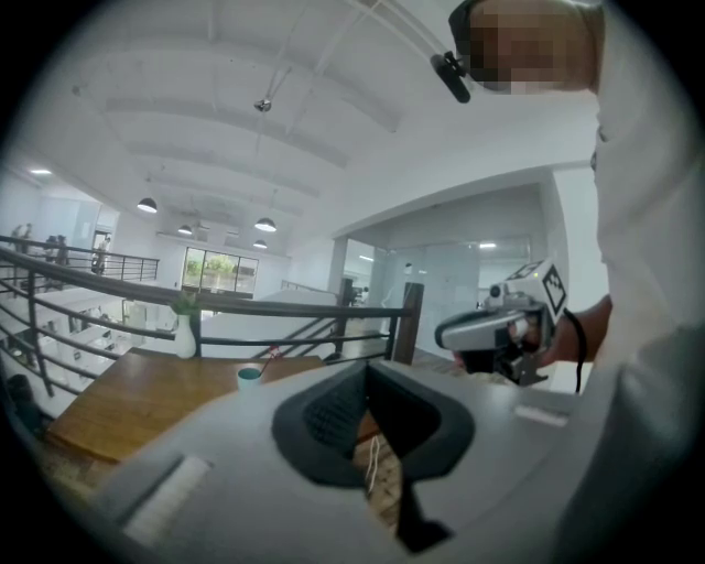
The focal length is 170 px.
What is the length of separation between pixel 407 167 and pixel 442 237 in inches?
83.28

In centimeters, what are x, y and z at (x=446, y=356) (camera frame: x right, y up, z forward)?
(182.2, -163.6, 307.7)

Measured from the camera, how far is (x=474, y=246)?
9.797ft

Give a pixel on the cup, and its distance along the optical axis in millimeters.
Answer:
(250, 376), 553 millimeters

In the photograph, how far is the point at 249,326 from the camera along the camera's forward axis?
2035mm

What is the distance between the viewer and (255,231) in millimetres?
6123

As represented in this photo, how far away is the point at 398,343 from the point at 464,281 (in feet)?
7.70

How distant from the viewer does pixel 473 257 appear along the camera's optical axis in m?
2.99

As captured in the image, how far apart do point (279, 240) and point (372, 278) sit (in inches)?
171.01

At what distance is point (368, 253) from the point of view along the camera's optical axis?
5.11 m

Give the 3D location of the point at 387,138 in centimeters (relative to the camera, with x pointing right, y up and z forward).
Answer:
(46.1, 237.6, 229.7)

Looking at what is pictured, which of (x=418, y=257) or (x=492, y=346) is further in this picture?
(x=418, y=257)

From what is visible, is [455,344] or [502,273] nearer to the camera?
[455,344]

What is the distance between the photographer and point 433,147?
5.119ft

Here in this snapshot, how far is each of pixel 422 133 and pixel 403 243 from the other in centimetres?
288.6

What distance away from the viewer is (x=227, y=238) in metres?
5.61

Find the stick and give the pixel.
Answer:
(272, 357)

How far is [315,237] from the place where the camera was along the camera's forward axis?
4.24 metres

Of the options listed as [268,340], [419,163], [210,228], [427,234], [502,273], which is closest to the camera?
[268,340]
